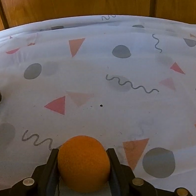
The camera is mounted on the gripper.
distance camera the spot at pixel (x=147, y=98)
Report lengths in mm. 167 mm
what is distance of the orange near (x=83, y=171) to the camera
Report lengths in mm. 82 mm
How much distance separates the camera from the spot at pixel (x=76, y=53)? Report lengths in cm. 22 cm
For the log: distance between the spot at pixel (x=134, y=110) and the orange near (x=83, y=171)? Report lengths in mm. 90 mm
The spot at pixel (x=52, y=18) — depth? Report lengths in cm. 33 cm
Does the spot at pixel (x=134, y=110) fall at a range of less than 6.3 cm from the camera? No
